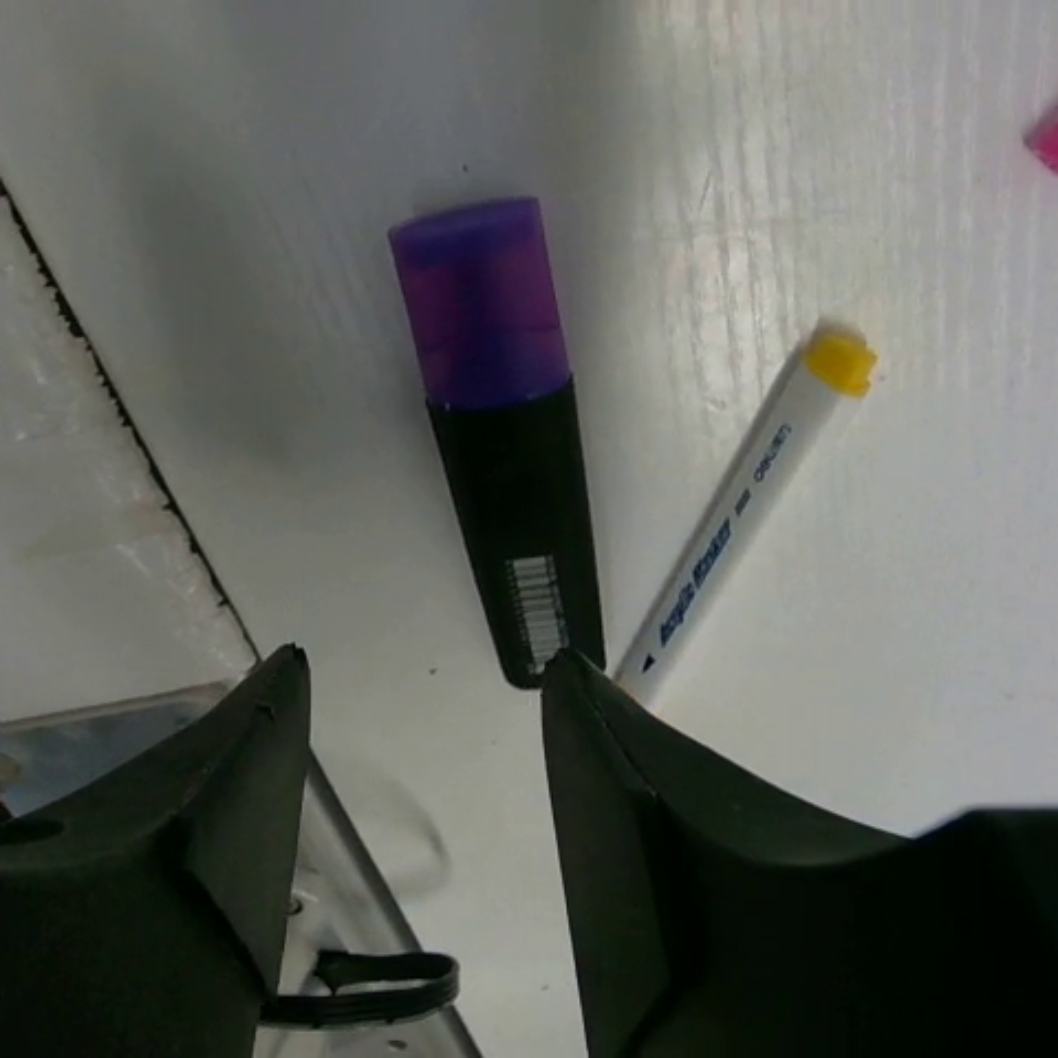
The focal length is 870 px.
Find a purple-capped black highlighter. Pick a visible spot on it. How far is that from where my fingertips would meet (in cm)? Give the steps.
Where the fingertips would meet: pixel (425, 665), depth: about 14.9 cm
Purple-capped black highlighter: pixel (472, 265), depth: about 14.1 cm
Ahead = object depth - fingertip depth = 14.1 - 14.9 = -0.8 cm
Right of the fingertips: about 0.8 cm
Down from the fingertips: about -6.6 cm
Distance = sqrt(ahead^2 + right^2 + down^2) = sqrt((-0.8)^2 + 0.8^2 + (-6.6)^2) = 6.7 cm
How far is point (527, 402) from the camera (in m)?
0.153
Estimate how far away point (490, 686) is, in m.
0.211
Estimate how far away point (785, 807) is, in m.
0.081
